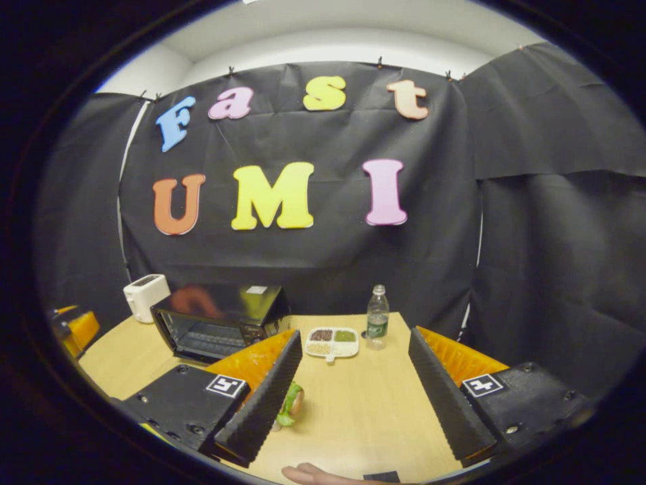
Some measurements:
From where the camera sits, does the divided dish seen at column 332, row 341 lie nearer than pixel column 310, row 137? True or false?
True
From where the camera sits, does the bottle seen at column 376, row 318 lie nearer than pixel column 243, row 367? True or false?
False
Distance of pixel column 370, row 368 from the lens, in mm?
464 millimeters
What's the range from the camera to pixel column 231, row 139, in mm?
842 millimeters
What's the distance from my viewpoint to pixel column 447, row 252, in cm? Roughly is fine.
81 centimeters
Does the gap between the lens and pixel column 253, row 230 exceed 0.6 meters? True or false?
True
